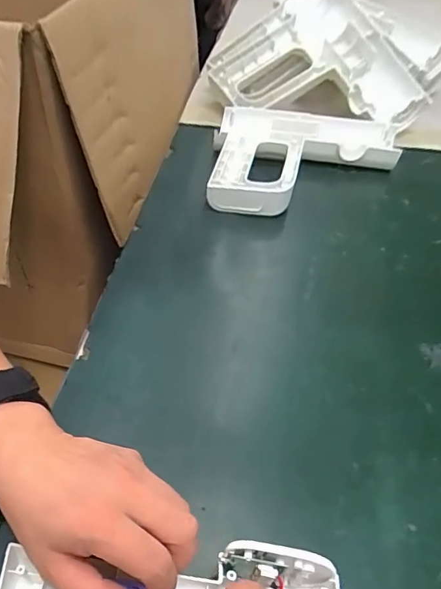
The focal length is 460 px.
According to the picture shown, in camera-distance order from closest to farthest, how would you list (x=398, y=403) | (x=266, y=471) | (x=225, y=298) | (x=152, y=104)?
(x=266, y=471), (x=398, y=403), (x=225, y=298), (x=152, y=104)

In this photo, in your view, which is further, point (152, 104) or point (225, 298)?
point (152, 104)

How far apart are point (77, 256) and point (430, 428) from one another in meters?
0.432

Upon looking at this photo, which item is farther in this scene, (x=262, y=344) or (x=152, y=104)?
(x=152, y=104)

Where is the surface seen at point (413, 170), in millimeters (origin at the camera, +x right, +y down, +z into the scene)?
(214, -124, 662)

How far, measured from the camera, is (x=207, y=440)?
0.315 meters

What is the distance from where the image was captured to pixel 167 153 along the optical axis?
0.640 metres

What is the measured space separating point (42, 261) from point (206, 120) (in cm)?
29.0

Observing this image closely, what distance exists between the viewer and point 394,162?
0.640 m

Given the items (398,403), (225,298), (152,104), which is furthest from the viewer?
(152,104)

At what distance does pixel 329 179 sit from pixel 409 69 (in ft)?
0.661

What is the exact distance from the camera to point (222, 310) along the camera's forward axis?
42.9 centimetres

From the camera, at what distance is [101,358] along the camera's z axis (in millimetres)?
363

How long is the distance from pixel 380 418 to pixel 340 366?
0.052 m

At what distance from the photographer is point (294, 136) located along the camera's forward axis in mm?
642

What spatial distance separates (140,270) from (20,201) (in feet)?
0.708

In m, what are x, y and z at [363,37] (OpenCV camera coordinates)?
(0.156, -0.283, 0.714)

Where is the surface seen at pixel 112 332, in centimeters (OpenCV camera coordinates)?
(-9.4, 3.5, 38.3)

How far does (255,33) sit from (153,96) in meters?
0.223

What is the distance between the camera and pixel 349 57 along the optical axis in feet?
2.415

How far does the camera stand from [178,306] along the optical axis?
1.376 feet

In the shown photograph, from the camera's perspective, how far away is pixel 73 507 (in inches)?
7.16

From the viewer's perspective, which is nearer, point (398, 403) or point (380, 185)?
point (398, 403)
